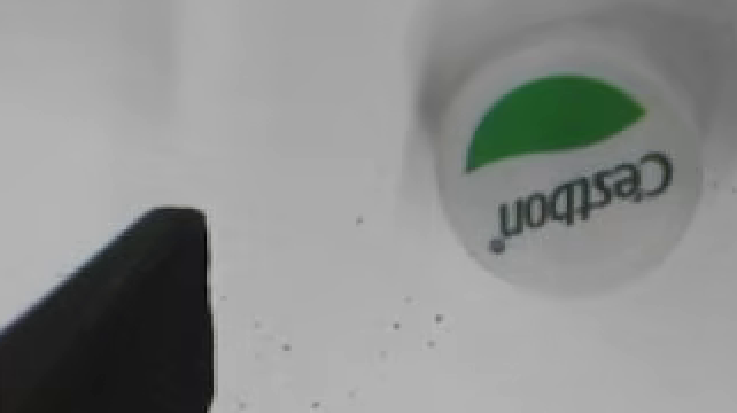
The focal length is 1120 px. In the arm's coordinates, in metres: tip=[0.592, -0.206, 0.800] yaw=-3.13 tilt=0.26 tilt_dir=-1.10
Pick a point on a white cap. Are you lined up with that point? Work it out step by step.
White cap: at (570, 164)
Where the gripper would land: (513, 264)
Offset right in the image: about 0.006 m
Offset up in the image: about 0.013 m
Image right, in the arm's axes = (cos(yaw), sin(yaw)) = (cos(-3.13), sin(-3.13)) = (-1.000, -0.012)
Image up, in the arm's axes = (-sin(yaw), cos(yaw)) = (0.012, -1.000)
Move = offset right * image right + offset up * image up = 0.006 * (-1.000, -0.012) + 0.013 * (0.012, -1.000) = (-0.006, -0.013) m
New position = tip + move = (0.592, -0.206) + (-0.006, -0.013) = (0.586, -0.219) m
Distance to move = sqrt((-0.006)^2 + (-0.013)^2) = 0.014 m
Lined up (within 0.02 m)? 0.014 < 0.02, so yes
